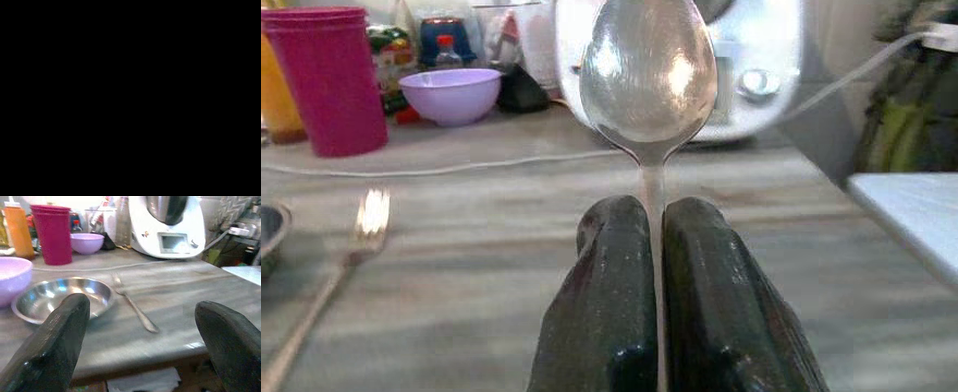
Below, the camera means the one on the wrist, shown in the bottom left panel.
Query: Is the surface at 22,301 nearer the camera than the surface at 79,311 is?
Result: No.
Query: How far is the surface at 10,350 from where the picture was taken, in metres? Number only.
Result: 0.204
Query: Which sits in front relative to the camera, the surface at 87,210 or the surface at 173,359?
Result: surface at 173,359
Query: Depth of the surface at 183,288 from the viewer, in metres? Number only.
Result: 0.395
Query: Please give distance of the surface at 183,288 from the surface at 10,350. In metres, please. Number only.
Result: 0.342
